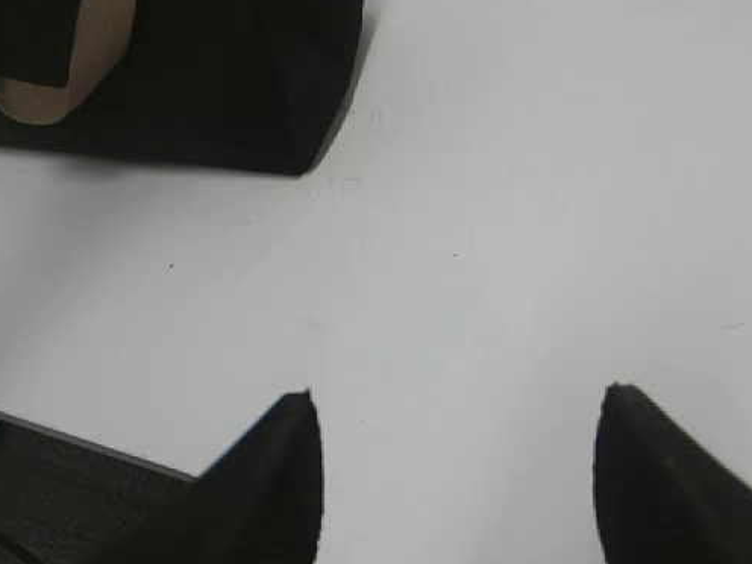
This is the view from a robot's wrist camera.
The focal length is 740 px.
**Question:** Along the tool's pointing axis, how far past the tip is the bag seen at 209,65? Roughly is fine.
**Answer:** Around 307 mm to go.

**Question:** left/right + up/down from the gripper's centerline to the bag seen at 209,65
Roughly is fine.
**Answer:** Roughly 125 mm to the left and 21 mm up.

